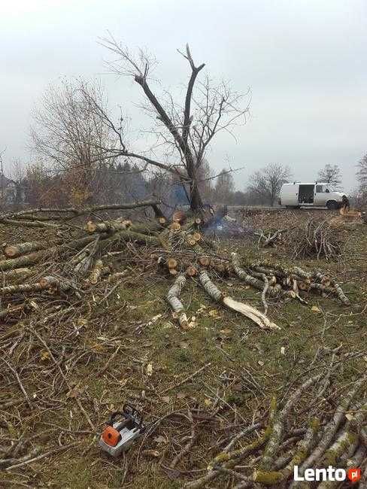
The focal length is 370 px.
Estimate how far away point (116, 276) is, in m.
5.88
